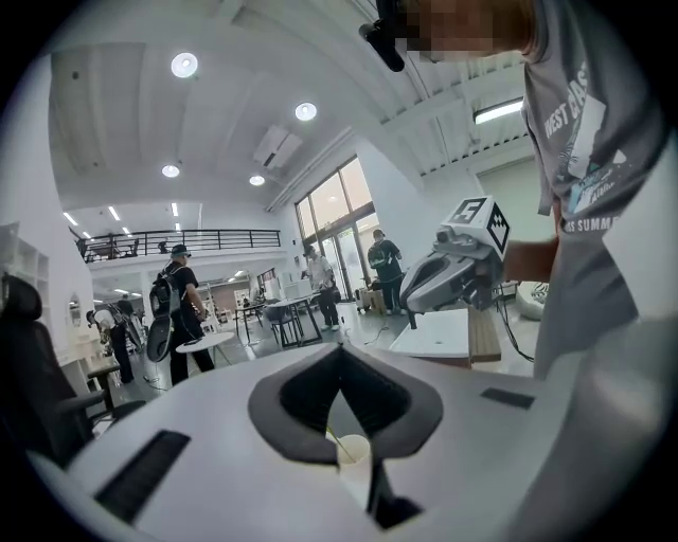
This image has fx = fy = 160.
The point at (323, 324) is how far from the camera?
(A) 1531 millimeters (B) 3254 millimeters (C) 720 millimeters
(B)
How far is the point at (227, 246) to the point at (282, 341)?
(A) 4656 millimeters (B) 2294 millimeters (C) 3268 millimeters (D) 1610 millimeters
(A)
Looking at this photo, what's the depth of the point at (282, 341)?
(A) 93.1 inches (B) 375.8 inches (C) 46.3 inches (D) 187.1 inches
(A)
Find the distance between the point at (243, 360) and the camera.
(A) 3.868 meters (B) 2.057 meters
(B)
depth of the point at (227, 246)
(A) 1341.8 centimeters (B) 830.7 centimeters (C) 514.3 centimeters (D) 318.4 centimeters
(C)
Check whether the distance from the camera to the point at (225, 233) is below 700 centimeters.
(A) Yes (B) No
(A)
